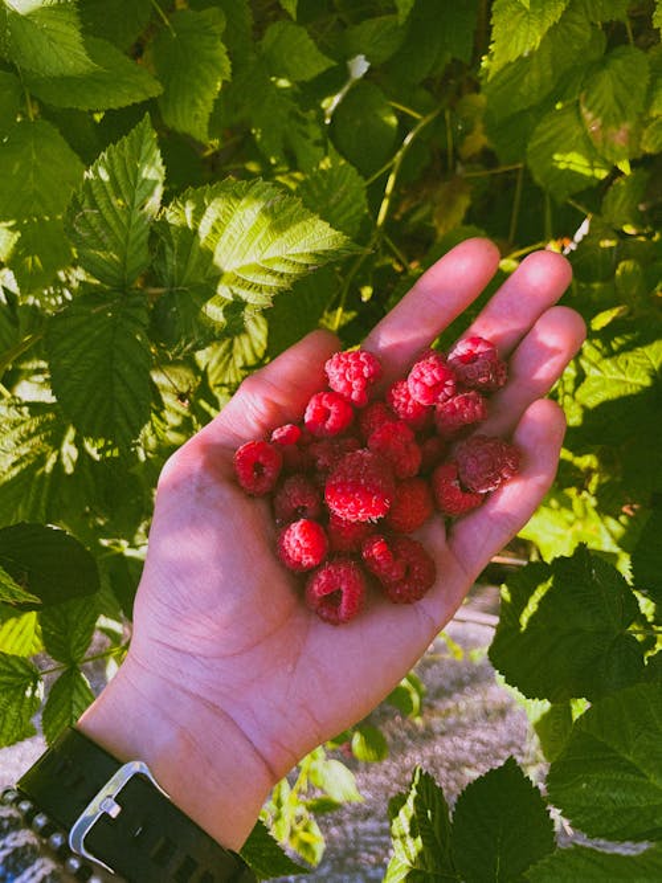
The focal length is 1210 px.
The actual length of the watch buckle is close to 2.9 centimeters.
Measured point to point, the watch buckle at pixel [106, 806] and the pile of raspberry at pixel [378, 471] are 11.6 centimeters apart.
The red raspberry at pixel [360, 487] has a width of 1.9 centimeters.
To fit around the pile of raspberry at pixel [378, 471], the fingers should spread 6.2 centimeters.
